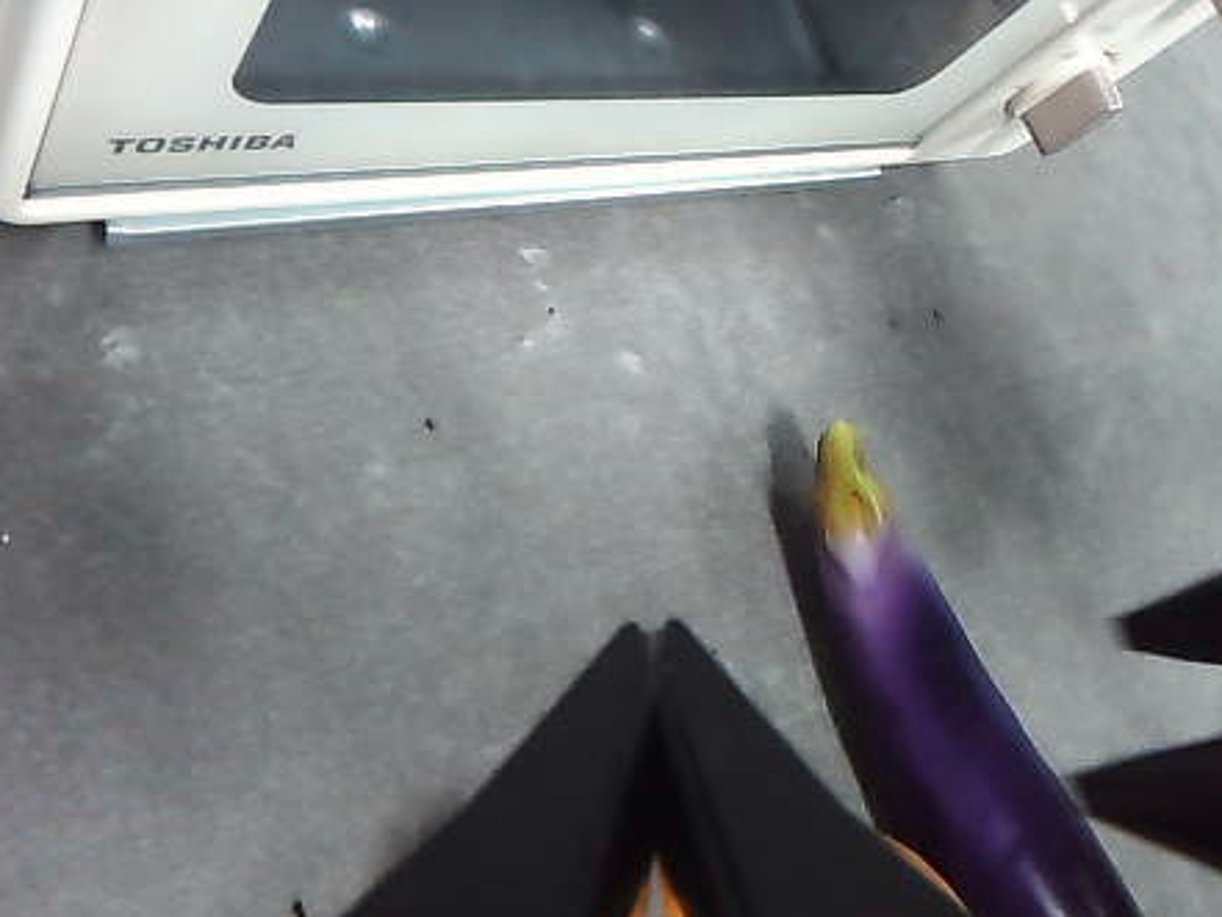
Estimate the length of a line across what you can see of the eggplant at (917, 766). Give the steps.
Actual size ≈ 4.9 cm
Opposite edges: (866, 797), (1011, 711)
Size in pixels = √((1011 - 866)² + (797 - 711)²) = 169 px
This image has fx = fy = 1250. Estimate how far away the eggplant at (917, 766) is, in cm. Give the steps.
Distance = focal length · actual size / size in pixels = 1250 · 4.9 / 169 = 36.2 cm
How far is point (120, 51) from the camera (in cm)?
23.6
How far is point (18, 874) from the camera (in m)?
0.253
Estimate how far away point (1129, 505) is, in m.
0.492
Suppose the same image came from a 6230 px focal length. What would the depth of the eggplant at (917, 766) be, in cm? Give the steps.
Distance = focal length · actual size / size in pixels = 6230 · 4.9 / 169 = 180.6 cm
